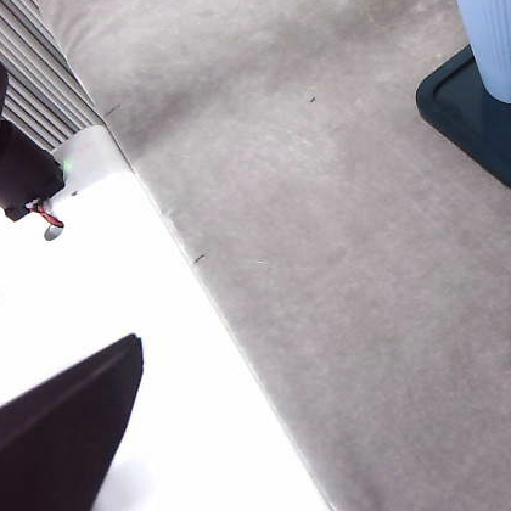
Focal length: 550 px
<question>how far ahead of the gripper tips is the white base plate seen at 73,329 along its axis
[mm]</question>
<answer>235 mm</answer>
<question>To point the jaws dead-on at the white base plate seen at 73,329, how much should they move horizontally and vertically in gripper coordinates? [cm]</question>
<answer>left by 18.1 cm, down by 14.5 cm</answer>
